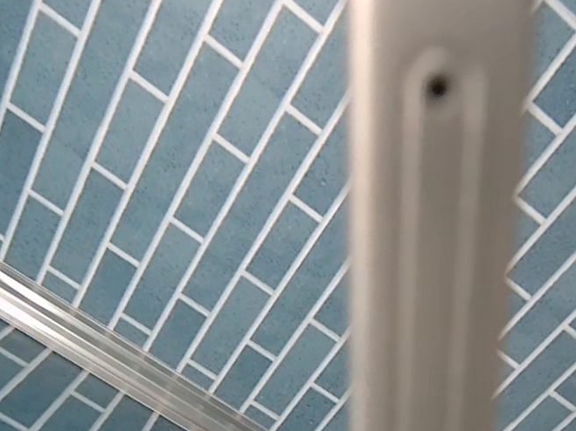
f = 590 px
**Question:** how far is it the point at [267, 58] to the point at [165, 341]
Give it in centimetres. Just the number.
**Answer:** 29.6

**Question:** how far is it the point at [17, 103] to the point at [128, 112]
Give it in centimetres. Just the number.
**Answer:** 10.2

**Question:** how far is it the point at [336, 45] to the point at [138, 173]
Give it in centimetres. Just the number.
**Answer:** 21.5

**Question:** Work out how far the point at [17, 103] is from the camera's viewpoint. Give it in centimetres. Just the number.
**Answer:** 59.7

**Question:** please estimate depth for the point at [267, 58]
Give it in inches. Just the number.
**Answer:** 20.7

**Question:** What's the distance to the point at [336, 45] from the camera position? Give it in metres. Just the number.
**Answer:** 0.508

